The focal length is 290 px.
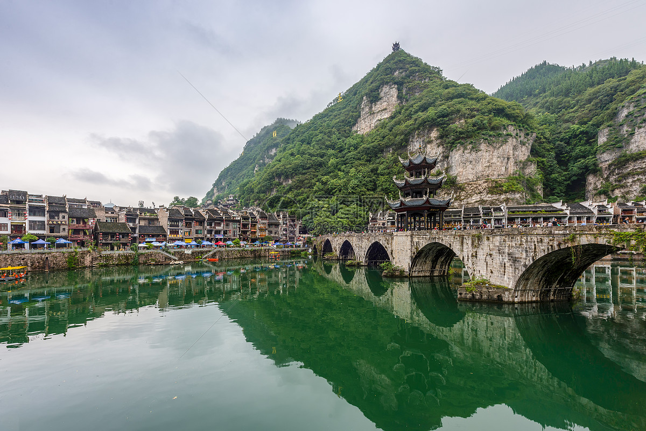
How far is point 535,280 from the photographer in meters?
20.1

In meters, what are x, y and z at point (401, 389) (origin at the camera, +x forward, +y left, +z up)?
(11.24, -3.06, -6.78)

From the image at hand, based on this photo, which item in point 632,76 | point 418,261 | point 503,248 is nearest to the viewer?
point 503,248

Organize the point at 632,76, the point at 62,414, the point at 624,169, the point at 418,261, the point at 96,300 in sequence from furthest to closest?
1. the point at 632,76
2. the point at 624,169
3. the point at 418,261
4. the point at 96,300
5. the point at 62,414

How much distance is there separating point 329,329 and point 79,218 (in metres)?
60.8

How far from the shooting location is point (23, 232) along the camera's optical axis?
50000 millimetres

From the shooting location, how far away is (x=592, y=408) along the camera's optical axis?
9.91 m

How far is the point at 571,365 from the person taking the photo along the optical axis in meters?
13.1

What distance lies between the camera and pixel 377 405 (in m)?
10.1

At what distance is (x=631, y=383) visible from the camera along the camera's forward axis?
11.1 m

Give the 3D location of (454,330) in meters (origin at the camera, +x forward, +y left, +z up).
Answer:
(17.86, -8.16, -7.14)

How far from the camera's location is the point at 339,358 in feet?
45.4

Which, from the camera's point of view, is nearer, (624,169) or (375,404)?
(375,404)

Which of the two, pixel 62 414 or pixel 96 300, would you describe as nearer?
pixel 62 414

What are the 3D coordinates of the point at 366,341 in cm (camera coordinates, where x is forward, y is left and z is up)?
(1603, -244, -704)

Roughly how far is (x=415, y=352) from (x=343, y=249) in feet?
151

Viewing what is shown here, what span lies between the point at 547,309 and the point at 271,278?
95.8 ft

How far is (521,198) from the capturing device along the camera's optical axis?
6538 cm

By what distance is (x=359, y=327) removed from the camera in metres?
18.5

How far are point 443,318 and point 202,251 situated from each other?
168 ft

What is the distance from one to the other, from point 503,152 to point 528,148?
787 cm

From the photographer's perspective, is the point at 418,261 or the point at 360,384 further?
the point at 418,261

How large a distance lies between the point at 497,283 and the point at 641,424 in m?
12.5
